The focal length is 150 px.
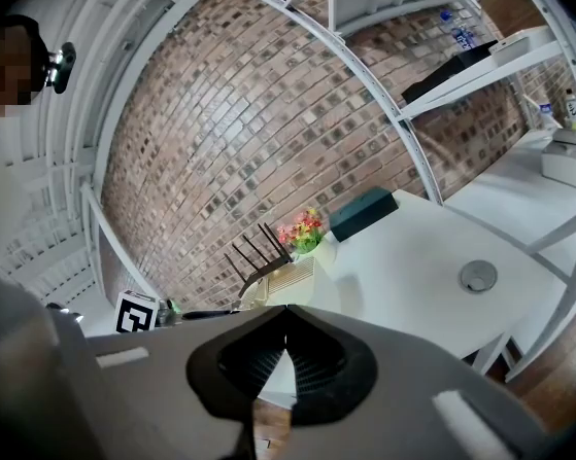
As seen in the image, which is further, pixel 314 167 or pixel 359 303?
pixel 314 167

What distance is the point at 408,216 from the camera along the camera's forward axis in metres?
0.376

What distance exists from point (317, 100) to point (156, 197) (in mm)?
1081

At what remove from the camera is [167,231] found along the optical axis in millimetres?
932

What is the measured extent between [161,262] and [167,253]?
0.192 meters

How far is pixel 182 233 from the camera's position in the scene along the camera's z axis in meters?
0.900

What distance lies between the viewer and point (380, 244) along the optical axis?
37.6cm

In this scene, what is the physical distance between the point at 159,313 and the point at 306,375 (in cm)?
23.9

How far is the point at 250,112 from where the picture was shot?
1.840 feet

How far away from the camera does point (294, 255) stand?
70.4 cm

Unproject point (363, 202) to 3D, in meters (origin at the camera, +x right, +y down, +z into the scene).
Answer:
(0.267, -0.100, 0.518)

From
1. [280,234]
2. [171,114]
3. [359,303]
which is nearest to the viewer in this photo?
[359,303]

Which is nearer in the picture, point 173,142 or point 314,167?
point 314,167

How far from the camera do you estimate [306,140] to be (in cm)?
56.5

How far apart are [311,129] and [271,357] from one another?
67.0cm

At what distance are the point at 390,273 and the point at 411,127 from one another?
1.691ft

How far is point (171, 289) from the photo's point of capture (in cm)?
122.8

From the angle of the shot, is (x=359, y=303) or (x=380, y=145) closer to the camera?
(x=359, y=303)

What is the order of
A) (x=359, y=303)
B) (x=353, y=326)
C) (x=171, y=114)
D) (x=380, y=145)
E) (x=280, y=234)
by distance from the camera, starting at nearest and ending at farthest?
1. (x=353, y=326)
2. (x=359, y=303)
3. (x=280, y=234)
4. (x=380, y=145)
5. (x=171, y=114)

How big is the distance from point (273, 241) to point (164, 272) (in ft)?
3.688

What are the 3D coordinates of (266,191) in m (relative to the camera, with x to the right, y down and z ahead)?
(-0.097, -0.171, 0.685)

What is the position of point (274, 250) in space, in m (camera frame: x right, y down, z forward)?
(-0.069, 0.106, 0.795)

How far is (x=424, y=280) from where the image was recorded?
0.212 metres
